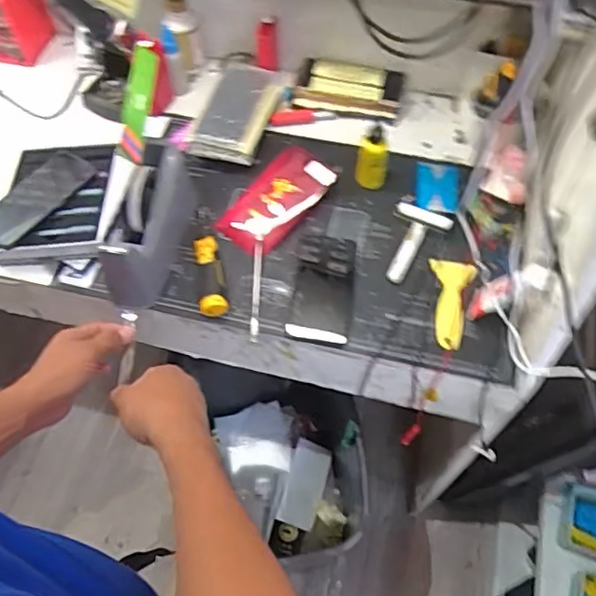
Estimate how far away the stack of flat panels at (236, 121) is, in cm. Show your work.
Endpoints: (257, 66), (213, 160)
Actual size ≈ 15.1 cm
Apparent size = √((257 − 213)² + (160 − 66)²) = 104 px
Focal length ≈ 590 px
Depth = focal length × actual size ÷ apparent size = 590 × 15.1 ÷ 104 = 85.7 cm
